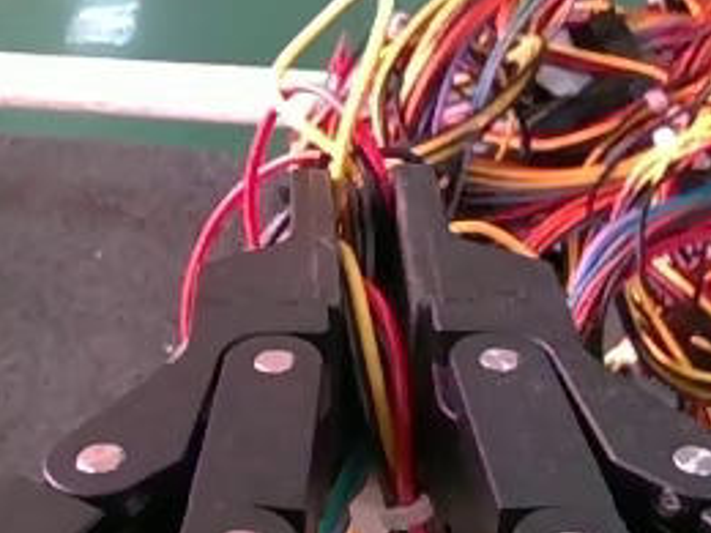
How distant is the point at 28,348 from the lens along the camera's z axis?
0.522m

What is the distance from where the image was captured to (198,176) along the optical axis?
1.911 feet

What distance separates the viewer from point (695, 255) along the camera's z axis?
0.303 m

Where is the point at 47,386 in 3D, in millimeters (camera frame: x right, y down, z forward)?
(-132, 51, 509)

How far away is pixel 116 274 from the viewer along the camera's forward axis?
54.5 centimetres

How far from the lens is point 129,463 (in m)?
0.107

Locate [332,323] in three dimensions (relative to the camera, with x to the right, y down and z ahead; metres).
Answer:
(-0.003, 0.006, 0.134)

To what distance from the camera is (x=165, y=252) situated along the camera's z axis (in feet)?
1.817

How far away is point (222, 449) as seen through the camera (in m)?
0.107

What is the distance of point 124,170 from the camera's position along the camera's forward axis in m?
0.585

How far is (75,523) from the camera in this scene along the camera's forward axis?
0.328 feet

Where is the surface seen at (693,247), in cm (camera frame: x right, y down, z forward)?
(8.3, -0.5, 29.8)
